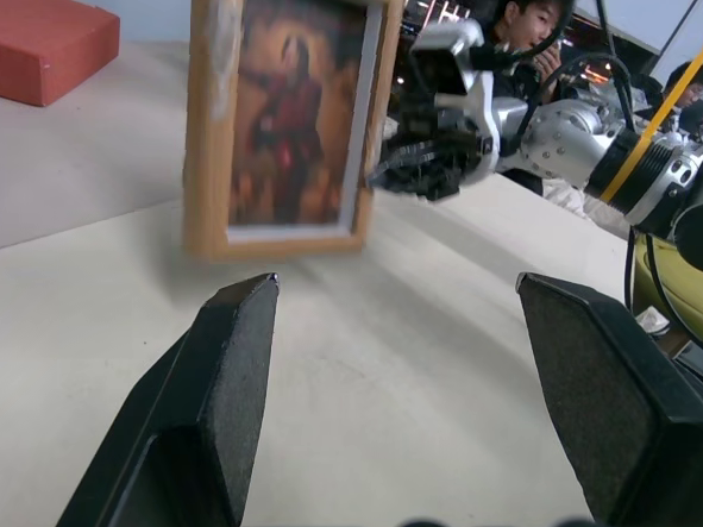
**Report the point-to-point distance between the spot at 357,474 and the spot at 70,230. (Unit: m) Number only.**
0.232

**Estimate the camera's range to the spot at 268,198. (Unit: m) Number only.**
0.302

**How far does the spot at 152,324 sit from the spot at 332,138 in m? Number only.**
0.164

